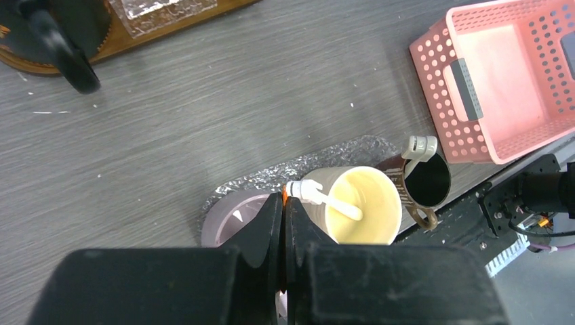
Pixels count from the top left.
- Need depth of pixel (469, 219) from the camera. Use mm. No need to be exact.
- 449 mm.
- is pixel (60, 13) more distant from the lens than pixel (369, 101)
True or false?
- False.
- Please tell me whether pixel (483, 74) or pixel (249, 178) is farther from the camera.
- Pixel (483, 74).
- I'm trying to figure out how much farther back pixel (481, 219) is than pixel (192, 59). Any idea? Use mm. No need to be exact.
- 117 mm.
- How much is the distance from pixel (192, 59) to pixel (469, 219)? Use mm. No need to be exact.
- 456 mm.
